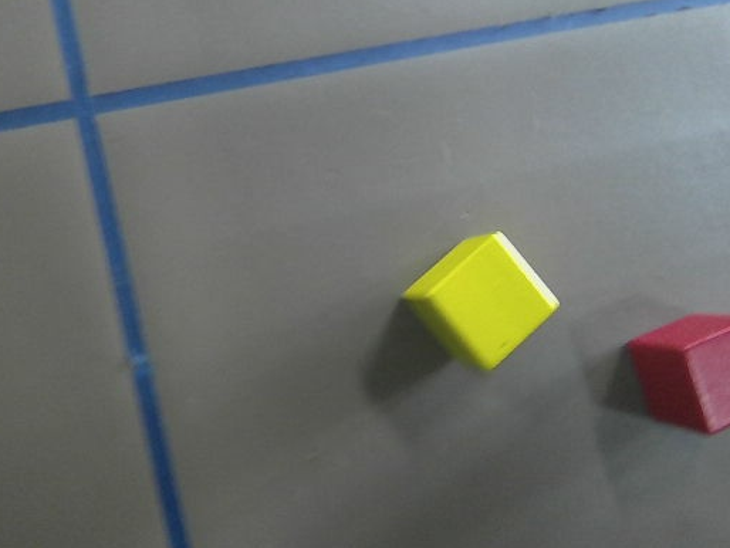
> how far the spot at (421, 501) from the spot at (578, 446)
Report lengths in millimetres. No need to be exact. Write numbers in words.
Ninety-seven millimetres.
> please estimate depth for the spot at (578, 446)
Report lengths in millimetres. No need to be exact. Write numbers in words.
Three hundred eighty millimetres.
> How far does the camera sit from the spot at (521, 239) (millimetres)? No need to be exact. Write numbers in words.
Three hundred seventy-eight millimetres.
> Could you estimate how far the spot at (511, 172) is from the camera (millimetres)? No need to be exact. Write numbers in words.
Three hundred seventy-nine millimetres.
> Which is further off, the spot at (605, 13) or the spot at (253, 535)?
The spot at (605, 13).
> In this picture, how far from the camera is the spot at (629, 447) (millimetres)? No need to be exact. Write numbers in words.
Three hundred eighty-seven millimetres.
